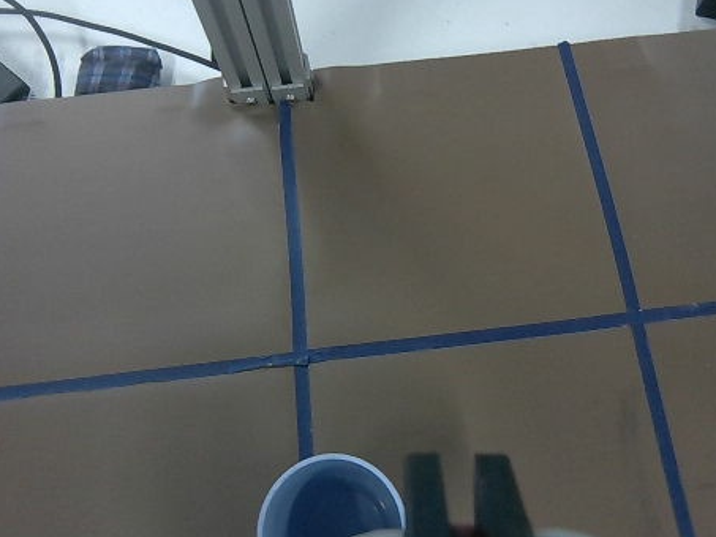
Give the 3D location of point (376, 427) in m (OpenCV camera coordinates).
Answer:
(0.013, 0.109, 0.509)

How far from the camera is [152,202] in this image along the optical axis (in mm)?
576

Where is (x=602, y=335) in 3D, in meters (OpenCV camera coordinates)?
(0.176, 0.048, 0.517)

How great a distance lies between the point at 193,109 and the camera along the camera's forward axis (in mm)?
600

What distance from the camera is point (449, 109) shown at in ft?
1.917

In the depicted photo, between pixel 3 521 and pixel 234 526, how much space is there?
15.4 cm

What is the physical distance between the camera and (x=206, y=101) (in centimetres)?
60.2

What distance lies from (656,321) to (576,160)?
0.139m

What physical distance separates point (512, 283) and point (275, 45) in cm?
24.7

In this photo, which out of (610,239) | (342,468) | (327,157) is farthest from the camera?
(327,157)

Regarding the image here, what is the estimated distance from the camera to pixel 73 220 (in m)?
0.576

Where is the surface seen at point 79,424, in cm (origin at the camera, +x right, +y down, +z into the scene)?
(-19.1, 10.7, 52.5)

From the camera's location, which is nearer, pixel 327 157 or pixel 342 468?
pixel 342 468

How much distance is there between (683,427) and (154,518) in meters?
0.362

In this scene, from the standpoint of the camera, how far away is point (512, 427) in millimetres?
502

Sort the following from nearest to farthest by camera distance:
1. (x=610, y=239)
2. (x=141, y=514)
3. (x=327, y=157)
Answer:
(x=141, y=514) < (x=610, y=239) < (x=327, y=157)

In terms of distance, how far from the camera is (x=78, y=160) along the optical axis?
0.593 m

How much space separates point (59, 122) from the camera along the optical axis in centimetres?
60.5

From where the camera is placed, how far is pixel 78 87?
26.51 inches

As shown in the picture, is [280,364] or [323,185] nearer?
[280,364]

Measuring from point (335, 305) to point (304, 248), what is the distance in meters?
0.051

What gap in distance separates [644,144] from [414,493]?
0.493 metres
